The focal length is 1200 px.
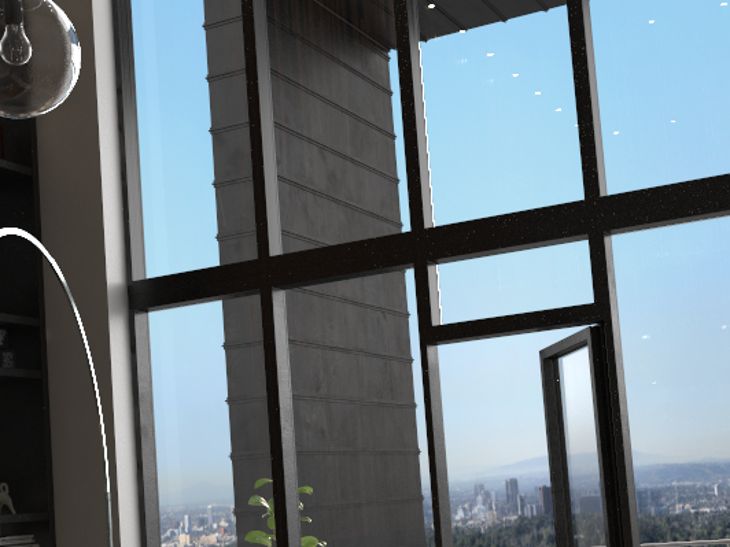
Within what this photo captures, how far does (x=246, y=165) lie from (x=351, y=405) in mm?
1406

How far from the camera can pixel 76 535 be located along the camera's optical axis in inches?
244

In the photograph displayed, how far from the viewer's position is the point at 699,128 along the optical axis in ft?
17.3

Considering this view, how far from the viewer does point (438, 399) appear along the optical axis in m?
5.63

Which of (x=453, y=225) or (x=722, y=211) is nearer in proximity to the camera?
(x=722, y=211)

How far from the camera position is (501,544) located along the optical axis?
2333 cm

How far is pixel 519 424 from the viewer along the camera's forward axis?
2357 cm

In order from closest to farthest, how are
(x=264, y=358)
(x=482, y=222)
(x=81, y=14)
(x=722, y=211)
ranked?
1. (x=722, y=211)
2. (x=482, y=222)
3. (x=264, y=358)
4. (x=81, y=14)

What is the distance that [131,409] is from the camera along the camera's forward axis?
6.32 metres

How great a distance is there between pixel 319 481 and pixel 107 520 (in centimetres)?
114

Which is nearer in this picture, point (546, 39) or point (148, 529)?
point (546, 39)

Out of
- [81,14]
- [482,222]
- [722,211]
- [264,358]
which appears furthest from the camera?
[81,14]

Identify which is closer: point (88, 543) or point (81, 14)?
point (88, 543)

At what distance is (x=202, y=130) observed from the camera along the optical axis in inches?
256

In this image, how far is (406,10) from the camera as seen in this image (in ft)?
19.3

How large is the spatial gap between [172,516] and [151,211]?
1.64m

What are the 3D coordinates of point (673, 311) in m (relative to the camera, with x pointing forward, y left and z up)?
(5.19, -1.34, -0.17)

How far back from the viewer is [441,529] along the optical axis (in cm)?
544

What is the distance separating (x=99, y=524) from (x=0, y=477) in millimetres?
680

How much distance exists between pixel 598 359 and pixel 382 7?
2095 millimetres

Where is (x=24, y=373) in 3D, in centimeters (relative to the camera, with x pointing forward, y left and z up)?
(627, 176, -53)

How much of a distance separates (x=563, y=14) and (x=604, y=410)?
1.84 metres

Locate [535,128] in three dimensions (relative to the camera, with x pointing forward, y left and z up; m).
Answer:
(5.61, -0.79, 0.67)
